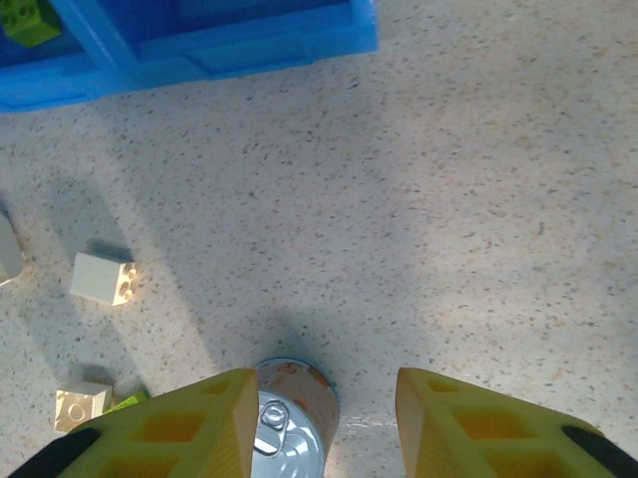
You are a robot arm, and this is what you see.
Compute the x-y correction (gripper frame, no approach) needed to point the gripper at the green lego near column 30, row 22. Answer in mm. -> The sideways and vertical offset from the gripper's axis to the green lego near column 30, row 22 is 212 mm left and 92 mm up.
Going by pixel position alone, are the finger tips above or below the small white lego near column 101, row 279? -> In the photo, the finger tips are below the small white lego near column 101, row 279.
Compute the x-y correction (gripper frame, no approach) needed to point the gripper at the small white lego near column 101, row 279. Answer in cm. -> To line the gripper up with the small white lego near column 101, row 279 in its own frame, it should move 16.1 cm left and 7.6 cm down.
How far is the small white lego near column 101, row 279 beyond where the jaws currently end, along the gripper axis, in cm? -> The small white lego near column 101, row 279 is 17.2 cm ahead.
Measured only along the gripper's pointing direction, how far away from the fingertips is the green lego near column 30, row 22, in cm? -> Close to 25.1 cm.
